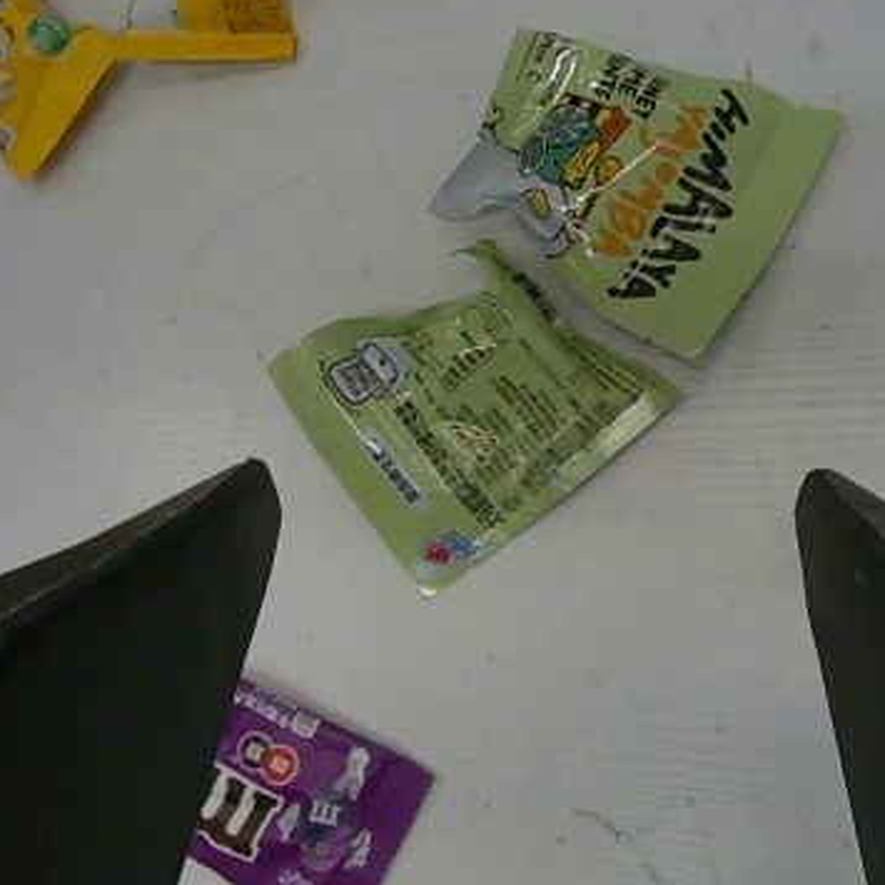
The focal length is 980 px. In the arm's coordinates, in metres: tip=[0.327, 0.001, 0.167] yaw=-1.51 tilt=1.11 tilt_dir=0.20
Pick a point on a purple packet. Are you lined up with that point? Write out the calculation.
Purple packet: at (307, 816)
Spot straight below the gripper: (689, 539)
Gap right in the image ≈ -0.119 m
Gap up in the image ≈ -0.085 m
Image right, in the arm's axes = (cos(yaw), sin(yaw)) = (cos(-1.51), sin(-1.51)) = (0.061, -0.998)
Image up, in the arm's axes = (-sin(yaw), cos(yaw)) = (0.998, 0.061)
Move = gap right · image right + gap up · image up = -0.119 · (0.061, -0.998) + (-0.085) · (0.998, 0.061) = (-0.092, 0.114) m
New position = tip + move = (0.327, 0.001) + (-0.092, 0.114) = (0.235, 0.115) m
Distance to move = √((-0.092)² + 0.114²) = 0.146 m
Lined up (within 0.02 m)? 0.146 ≥ 0.02, so no
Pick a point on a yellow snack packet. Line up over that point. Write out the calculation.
Yellow snack packet: at (208, 6)
Spot straight below the gripper: (689, 539)
Gap right in the image ≈ -0.165 m
Gap up in the image ≈ 0.187 m
Image right, in the arm's axes = (cos(yaw), sin(yaw)) = (cos(-1.51), sin(-1.51)) = (0.061, -0.998)
Image up, in the arm's axes = (-sin(yaw), cos(yaw)) = (0.998, 0.061)
Move = gap right · image right + gap up · image up = -0.165 · (0.061, -0.998) + 0.187 · (0.998, 0.061) = (0.177, 0.176) m
New position = tip + move = (0.327, 0.001) + (0.177, 0.176) = (0.504, 0.177) m
Distance to move = √(0.177² + 0.176²) = 0.250 m
Lined up before the move (within 0.02 m)? 0.250 ≥ 0.02, so no
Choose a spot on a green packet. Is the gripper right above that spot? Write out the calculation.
Green packet: at (457, 417)
Spot straight below the gripper: (689, 539)
Gap right in the image ≈ -0.069 m
Gap up in the image ≈ 0.037 m
Image right, in the arm's axes = (cos(yaw), sin(yaw)) = (cos(-1.51), sin(-1.51)) = (0.061, -0.998)
Image up, in the arm's axes = (-sin(yaw), cos(yaw)) = (0.998, 0.061)
Move = gap right · image right + gap up · image up = -0.069 · (0.061, -0.998) + 0.037 · (0.998, 0.061) = (0.033, 0.071) m
New position = tip + move = (0.327, 0.001) + (0.033, 0.071) = (0.360, 0.072) m
Distance to move = √(0.033² + 0.071²) = 0.078 m
Lined up (within 0.02 m)? 0.078 ≥ 0.02, so no
